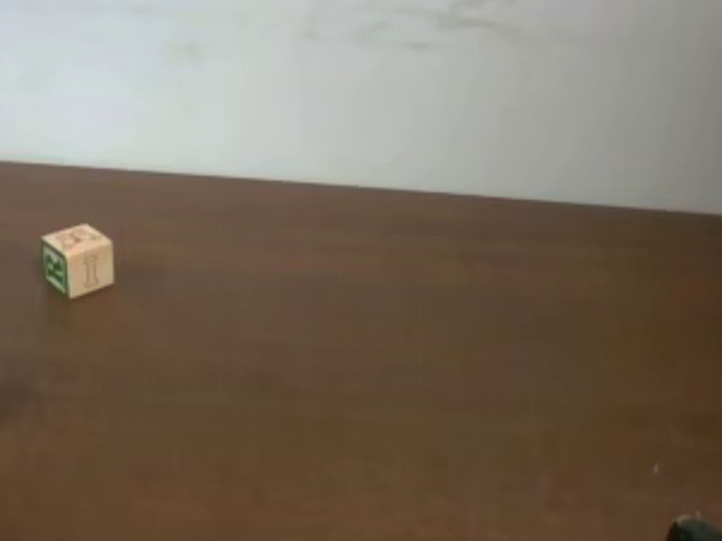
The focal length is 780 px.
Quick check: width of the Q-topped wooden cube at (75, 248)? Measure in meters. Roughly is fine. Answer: It's about 0.04 m across.
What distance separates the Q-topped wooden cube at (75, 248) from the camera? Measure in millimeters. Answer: Somewhere near 449 mm.
